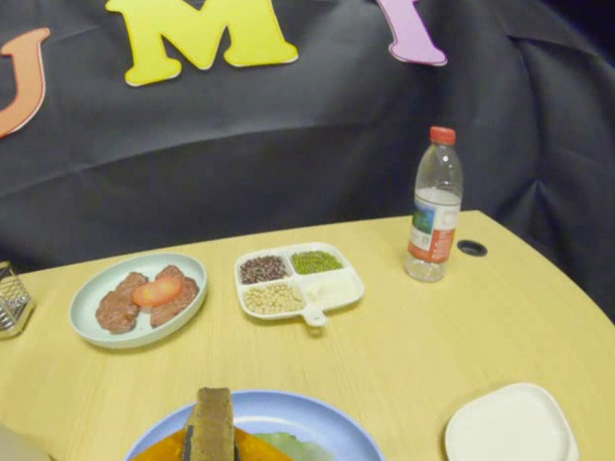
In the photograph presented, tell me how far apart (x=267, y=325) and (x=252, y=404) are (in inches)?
5.51

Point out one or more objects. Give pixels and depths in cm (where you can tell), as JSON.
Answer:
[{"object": "round blue plate", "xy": [319, 422], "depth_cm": 22.0}, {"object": "white divided dish", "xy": [340, 290], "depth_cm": 41.1}, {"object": "light green round plate", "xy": [94, 307], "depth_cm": 38.1}, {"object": "pale wood-grain table", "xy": [426, 351], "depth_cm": 32.0}, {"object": "clear plastic bottle", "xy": [436, 206]}, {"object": "square white tray", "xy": [509, 447]}]

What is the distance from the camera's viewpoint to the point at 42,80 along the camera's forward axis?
0.456 meters

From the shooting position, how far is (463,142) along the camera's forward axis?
76.9 centimetres

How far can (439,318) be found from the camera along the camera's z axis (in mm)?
372

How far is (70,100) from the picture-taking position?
0.504 meters

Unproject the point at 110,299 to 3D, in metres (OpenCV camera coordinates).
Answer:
(-0.280, 0.107, 0.392)

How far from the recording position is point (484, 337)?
0.334m

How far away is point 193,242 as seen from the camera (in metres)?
0.701

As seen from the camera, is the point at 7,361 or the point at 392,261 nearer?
the point at 7,361

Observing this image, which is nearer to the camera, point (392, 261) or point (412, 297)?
point (412, 297)

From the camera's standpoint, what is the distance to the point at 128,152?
23.12 inches

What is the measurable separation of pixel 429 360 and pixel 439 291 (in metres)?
0.142

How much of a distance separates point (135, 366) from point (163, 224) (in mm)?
436

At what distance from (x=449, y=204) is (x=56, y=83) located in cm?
77.2

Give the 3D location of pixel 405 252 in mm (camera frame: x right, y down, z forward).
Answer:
(165, 35, 527)

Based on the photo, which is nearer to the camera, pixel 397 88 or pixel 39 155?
pixel 39 155

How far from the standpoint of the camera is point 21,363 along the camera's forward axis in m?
0.265
